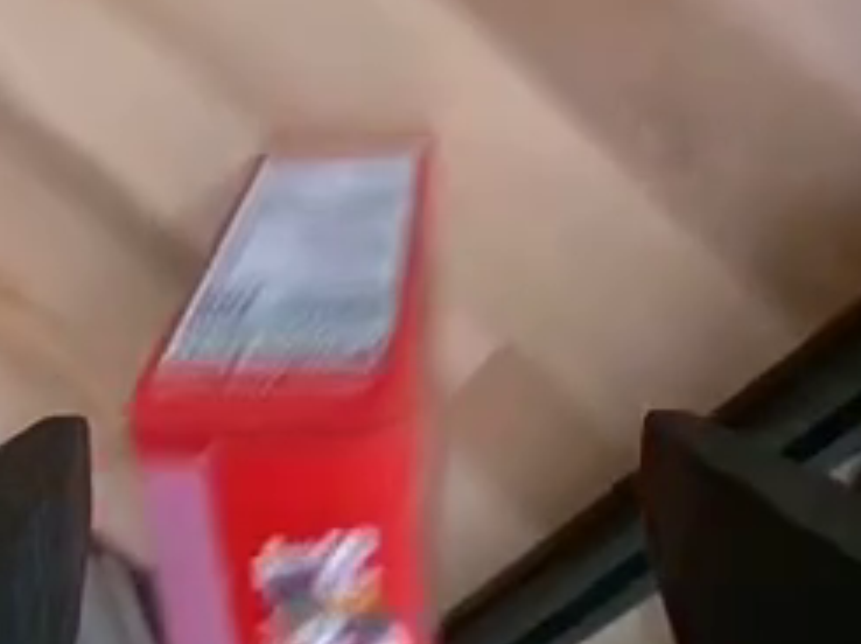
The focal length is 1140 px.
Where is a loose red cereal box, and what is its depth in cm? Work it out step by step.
Position in the image: (295, 456)
Edge pixels: (135, 458), (425, 454)
Span in the image = sqrt((425 - 135)^2 + (458 - 454)^2) = 290 px
Actual span ≈ 4.5 cm
Depth = focal length * actual span / span in the image = 1140 * 4.5 / 290 = 17.7 cm
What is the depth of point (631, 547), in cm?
30.1
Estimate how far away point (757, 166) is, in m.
0.264
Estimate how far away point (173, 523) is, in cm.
18.0
